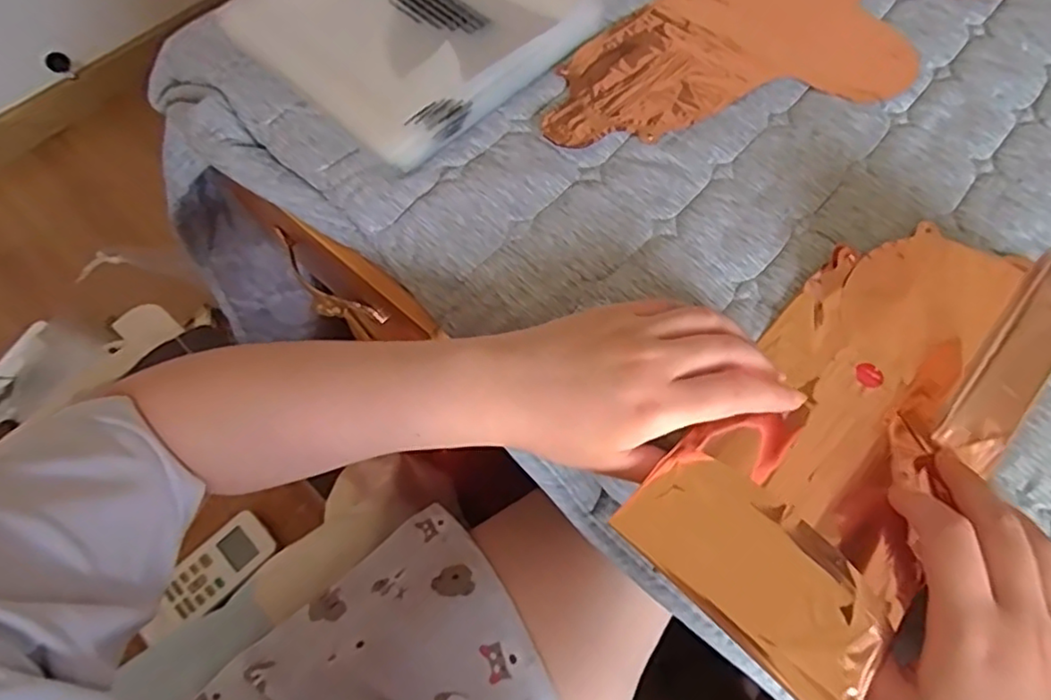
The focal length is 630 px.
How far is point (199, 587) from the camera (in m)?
0.596
